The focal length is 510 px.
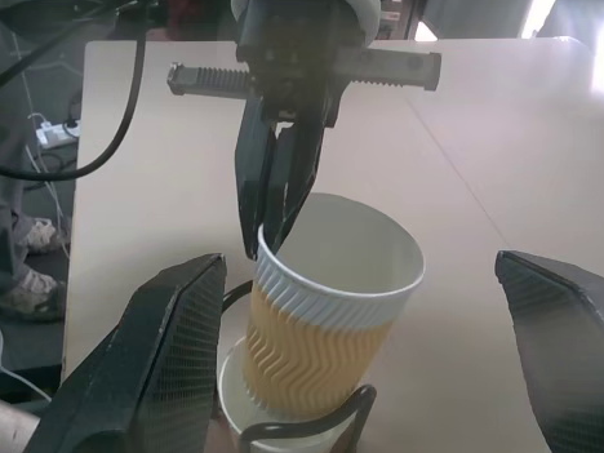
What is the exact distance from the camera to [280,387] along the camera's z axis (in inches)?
8.66

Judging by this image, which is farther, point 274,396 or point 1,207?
point 1,207

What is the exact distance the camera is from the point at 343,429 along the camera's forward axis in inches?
9.59

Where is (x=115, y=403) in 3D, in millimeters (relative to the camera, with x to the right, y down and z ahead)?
(-22, 21, 61)

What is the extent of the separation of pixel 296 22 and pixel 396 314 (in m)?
0.118

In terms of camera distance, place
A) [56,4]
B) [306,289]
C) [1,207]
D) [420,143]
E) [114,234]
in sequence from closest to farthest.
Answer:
[306,289]
[56,4]
[114,234]
[420,143]
[1,207]

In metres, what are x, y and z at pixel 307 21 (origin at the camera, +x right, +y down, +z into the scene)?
(0.002, -0.076, 0.188)

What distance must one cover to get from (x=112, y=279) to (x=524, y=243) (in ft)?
1.257

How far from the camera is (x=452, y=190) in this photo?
1.795 ft

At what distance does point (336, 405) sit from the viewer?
23.1cm

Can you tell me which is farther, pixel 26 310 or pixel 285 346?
pixel 26 310

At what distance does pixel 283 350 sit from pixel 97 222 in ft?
0.989

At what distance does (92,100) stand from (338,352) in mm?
474

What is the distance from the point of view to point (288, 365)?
0.686 ft

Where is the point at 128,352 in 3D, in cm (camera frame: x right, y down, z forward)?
(-2.3, 1.7, 6.7)

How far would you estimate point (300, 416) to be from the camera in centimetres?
22.9

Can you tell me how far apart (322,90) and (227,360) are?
0.455 ft

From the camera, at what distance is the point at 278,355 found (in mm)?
209

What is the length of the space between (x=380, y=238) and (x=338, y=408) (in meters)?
0.080

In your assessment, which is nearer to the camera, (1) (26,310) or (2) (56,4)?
(2) (56,4)

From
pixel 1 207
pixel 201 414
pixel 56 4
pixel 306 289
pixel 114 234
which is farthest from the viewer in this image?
pixel 1 207

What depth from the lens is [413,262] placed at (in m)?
0.214

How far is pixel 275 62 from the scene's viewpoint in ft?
0.618
